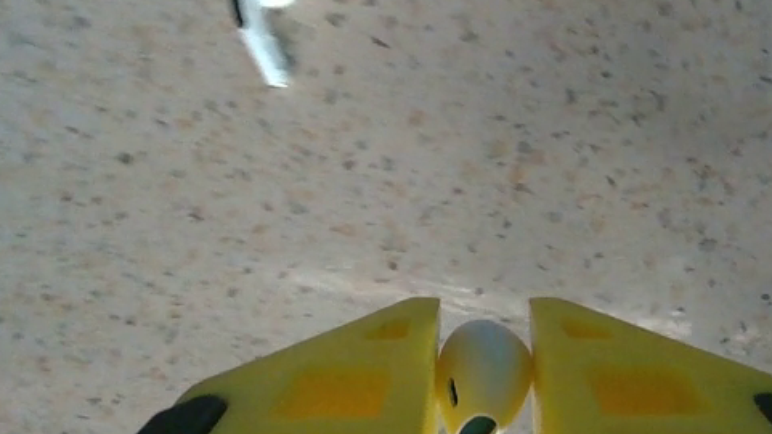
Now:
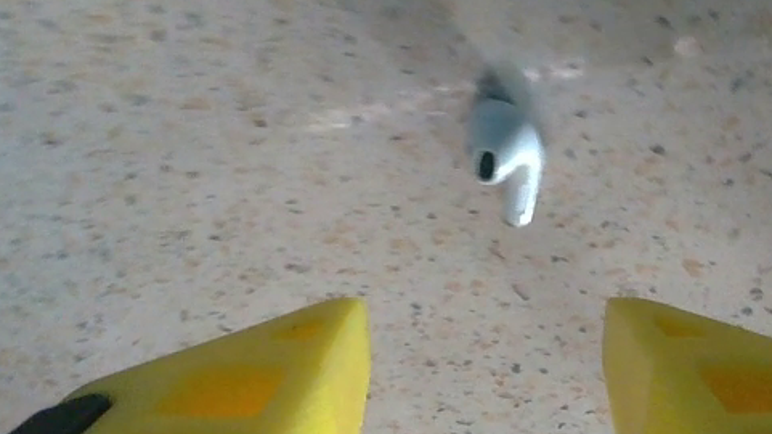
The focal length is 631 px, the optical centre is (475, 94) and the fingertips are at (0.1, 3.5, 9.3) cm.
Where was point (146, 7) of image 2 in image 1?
[354, 140]
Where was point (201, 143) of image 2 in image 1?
[329, 266]
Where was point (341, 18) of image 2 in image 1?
[508, 206]
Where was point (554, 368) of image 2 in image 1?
out of view
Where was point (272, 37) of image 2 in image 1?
[443, 200]
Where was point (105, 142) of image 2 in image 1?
[243, 233]
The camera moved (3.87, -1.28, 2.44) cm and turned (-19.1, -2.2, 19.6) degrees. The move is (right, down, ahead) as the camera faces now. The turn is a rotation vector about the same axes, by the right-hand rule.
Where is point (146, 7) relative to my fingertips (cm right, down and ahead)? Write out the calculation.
Same point in image 1: (354, 140)
Lens distortion: small
With the camera's turn undone = (354, 140) rotated by (19.1, 2.2, -19.6) degrees = (363, -34)
Parallax in x = 363 − 146 = 217 px
Pixels from centre = 363 − 475 = -112 px
Depth = (focal length × move right − pixels from centre × move ahead) / parallax = (631 × 3.87 − (-112) × 2.44) / 217 = (2441.97 − (-273.28)) / 217 = 2715.25 / 217 = 12.5 cm
Right of the camera = (x − centre x) × depth / focal length = (146 − 475) × 12.5 / 631 = -6.5 cm
Down from the camera = (y − centre y) × depth / focal length = (7 − 94) × 12.5 / 631 = -1.7 cm
From the fingertips = (right, down, depth) − fingertips = (-6.5, -1.7, 12.5) − (0.1, 3.5, 9.3) = (-6.6, -5.2, 3.2) cm
Between the fingers? no
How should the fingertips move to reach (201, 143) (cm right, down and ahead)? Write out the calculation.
Same point in image 1: (329, 266)
Lens distortion: small
With the camera's turn undone = (329, 266) rotated by (19.1, 2.2, -19.6) degrees = (388, 88)
Parallax in x = 388 − 201 = 187 px
Pixels from centre = 388 − 475 = -87 px
Depth = (focal length × move right − pixels from centre × move ahead) / parallax = (631 × 3.87 − (-87) × 2.44) / 187 = (2441.97 − (-212.28)) / 187 = 2654.25 / 187 = 14.2 cm
Right of the camera = (x − centre x) × depth / focal length = (201 − 475) × 14.2 / 631 = -6.2 cm
Down from the camera = (y − centre y) × depth / focal length = (143 − 94) × 14.2 / 631 = 1.1 cm
From the fingertips = (right, down, depth) − fingertips = (-6.2, 1.1, 14.2) − (0.1, 3.5, 9.3) = (-6.3, -2.4, 4.9) cm
Between the fingers? no
